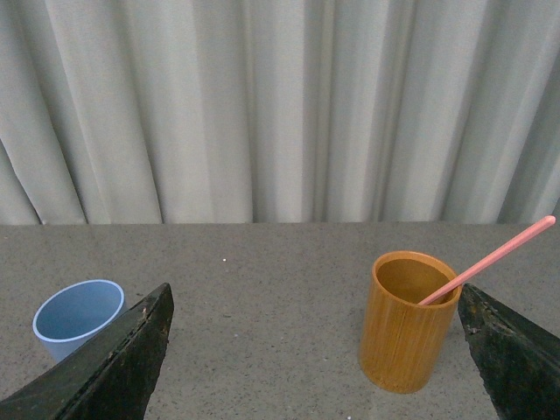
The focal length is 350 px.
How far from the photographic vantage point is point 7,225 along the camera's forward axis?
649 millimetres

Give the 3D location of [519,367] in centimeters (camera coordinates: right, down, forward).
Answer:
(5.4, 3.5, 7.7)

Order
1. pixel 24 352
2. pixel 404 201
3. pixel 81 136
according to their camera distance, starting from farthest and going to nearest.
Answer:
pixel 404 201 > pixel 81 136 > pixel 24 352

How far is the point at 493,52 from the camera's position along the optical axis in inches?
22.11

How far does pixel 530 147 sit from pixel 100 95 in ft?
2.426

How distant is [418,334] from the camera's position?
32.1 centimetres

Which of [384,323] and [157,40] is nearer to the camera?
[384,323]

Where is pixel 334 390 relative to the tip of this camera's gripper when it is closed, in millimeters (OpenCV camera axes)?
(50, 166, 270)

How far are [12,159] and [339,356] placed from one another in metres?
0.592

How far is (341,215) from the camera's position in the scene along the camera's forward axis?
0.689m

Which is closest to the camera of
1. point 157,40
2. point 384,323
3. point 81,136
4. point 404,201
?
point 384,323

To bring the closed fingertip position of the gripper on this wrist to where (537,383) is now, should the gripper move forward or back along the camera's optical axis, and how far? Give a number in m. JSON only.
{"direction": "back", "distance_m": 0.027}

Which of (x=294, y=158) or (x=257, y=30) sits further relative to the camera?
(x=294, y=158)

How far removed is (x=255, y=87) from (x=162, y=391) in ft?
1.513

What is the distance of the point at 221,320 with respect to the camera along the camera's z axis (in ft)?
1.489

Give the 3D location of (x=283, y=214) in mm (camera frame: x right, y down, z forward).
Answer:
(5, 1, 673)

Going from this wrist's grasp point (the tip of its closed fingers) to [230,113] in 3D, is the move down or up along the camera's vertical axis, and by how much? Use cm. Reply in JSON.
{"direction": "up", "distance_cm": 18.4}

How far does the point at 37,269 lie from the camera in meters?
0.542

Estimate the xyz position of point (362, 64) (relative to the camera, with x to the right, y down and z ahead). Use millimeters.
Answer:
(128, -234, 540)

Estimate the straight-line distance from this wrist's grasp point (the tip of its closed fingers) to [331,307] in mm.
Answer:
394

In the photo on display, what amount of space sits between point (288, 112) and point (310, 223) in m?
0.211

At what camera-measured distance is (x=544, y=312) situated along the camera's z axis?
1.531 feet

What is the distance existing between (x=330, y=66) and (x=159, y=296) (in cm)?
56.6

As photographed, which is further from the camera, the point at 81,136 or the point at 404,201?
the point at 404,201

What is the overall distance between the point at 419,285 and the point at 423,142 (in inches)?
12.86

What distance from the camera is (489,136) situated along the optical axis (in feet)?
2.002

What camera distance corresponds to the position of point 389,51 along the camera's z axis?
52.3 cm
